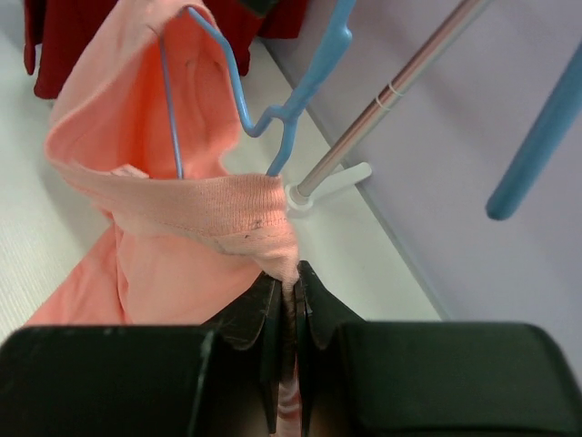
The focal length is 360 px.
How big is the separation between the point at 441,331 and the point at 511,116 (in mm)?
560

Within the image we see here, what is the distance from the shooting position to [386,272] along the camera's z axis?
648 mm

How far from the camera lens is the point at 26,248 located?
419mm

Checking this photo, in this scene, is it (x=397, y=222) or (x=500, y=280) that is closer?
(x=500, y=280)

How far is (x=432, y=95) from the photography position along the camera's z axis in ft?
1.83

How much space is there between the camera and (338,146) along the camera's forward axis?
1.554 ft

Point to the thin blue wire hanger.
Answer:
(314, 75)

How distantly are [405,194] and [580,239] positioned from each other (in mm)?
266

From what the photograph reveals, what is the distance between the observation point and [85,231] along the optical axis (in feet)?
1.49

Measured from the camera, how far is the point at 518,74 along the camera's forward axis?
1.516ft

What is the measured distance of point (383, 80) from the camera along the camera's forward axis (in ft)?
2.00

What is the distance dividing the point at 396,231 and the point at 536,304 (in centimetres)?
25.6

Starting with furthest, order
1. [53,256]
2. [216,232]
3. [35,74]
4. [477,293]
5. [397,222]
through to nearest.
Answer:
[397,222], [477,293], [35,74], [53,256], [216,232]

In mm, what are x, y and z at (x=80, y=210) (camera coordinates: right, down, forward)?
(-269, -8, 461)

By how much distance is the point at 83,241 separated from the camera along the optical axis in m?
0.45

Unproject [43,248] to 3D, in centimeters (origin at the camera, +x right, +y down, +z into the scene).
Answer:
(-29.4, 3.8, 42.6)

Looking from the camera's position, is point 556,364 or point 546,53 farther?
point 546,53

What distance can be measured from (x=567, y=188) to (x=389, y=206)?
288mm
